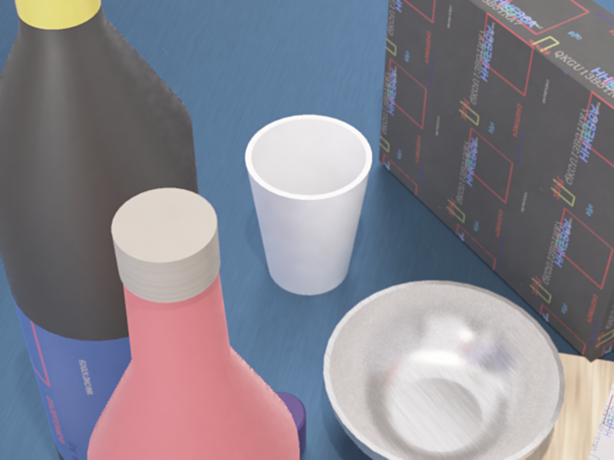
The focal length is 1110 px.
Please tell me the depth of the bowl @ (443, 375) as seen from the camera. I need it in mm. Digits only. 646
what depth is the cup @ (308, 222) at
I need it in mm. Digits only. 639
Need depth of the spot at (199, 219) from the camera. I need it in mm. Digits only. 319
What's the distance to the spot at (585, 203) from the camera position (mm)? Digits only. 599
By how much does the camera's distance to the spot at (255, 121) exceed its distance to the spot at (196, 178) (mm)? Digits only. 351
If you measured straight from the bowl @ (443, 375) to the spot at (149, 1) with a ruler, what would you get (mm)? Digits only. 444
